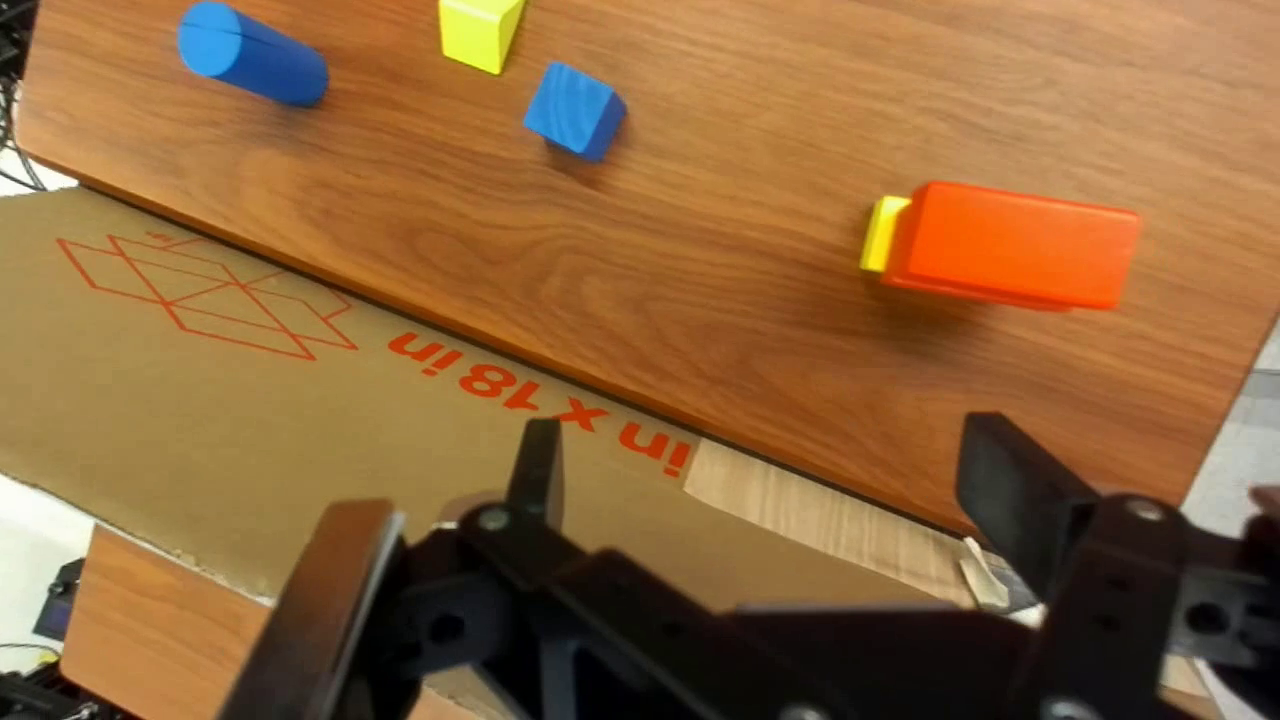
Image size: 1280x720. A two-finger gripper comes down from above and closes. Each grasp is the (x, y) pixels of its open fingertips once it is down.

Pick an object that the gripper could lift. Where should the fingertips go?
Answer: [[530, 93], [634, 145]]

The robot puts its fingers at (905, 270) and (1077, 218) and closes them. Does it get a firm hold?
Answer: No

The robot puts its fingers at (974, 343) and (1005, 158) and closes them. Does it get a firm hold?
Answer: Yes

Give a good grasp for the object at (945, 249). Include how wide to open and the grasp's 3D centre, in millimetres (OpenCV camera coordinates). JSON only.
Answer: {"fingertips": [[973, 332], [1012, 171]], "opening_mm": 55, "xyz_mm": [119, -36, 247]}

